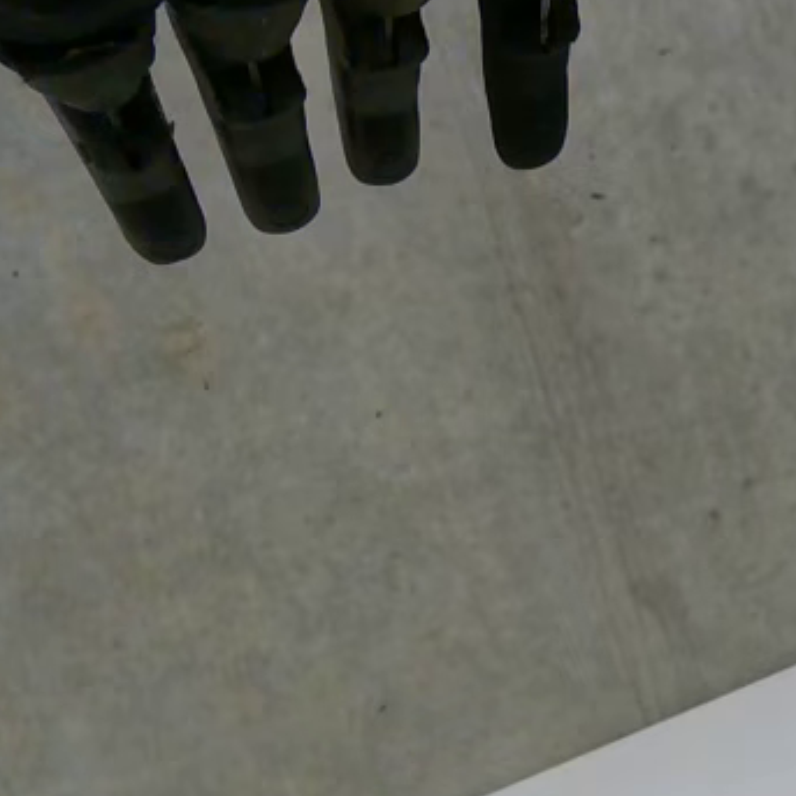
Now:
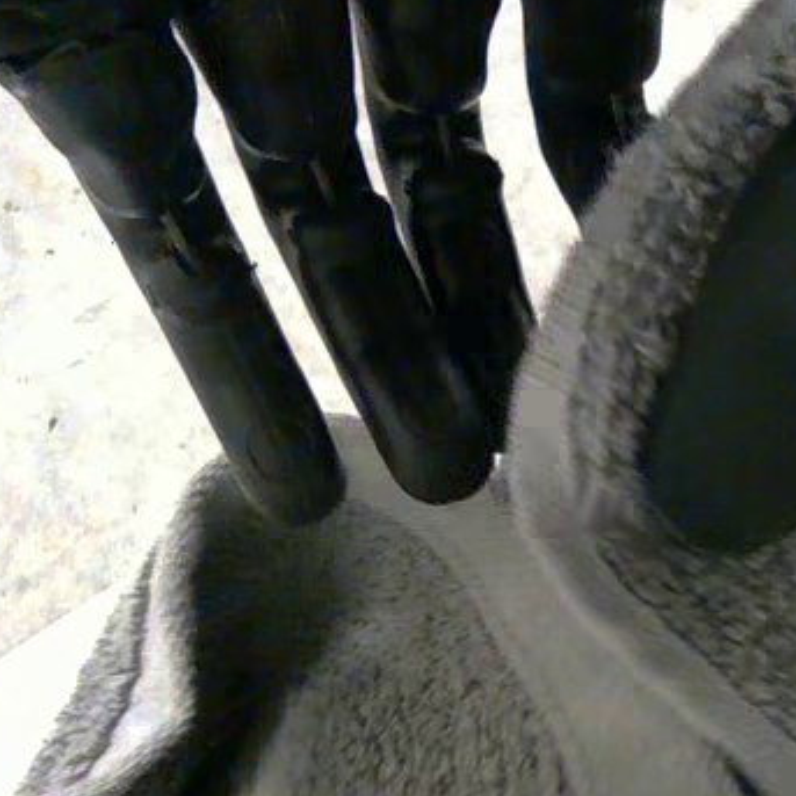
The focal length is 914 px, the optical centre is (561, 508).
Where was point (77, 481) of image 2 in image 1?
[387, 753]
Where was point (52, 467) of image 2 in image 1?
[373, 741]
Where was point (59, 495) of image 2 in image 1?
[372, 761]
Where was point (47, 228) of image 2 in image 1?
[416, 573]
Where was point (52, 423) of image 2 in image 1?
[382, 710]
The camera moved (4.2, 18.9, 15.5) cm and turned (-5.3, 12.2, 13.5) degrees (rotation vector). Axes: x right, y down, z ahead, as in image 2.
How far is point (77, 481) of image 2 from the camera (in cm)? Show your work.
Match in image 1: (387, 753)
Lens distortion: small
Without the rotation = (387, 753) rotated by (5.3, -12.2, -13.5) degrees = (238, 734)
Disparity in y = 734 - 481 = 253 px
Pixels from centre = 734 - 508 = 226 px
Depth = (focal length * move down - pixels from centre * move ahead) / disparity = (914 * 18.9 - 226 * 15.5) / 253 = (17274.6 - 3503) / 253 = 13771.6 / 253 = 54.4 cm
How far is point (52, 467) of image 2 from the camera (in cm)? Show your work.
Match in image 1: (373, 741)
Lens distortion: small
Without the rotation = (373, 741) rotated by (5.3, -12.2, -13.5) degrees = (220, 727)
Disparity in y = 727 - 467 = 260 px
Pixels from centre = 727 - 508 = 219 px
Depth = (focal length * move down - pixels from centre * move ahead) / disparity = (914 * 18.9 - 219 * 15.5) / 260 = (17274.6 - 3394.5) / 260 = 13880.1 / 260 = 53.4 cm
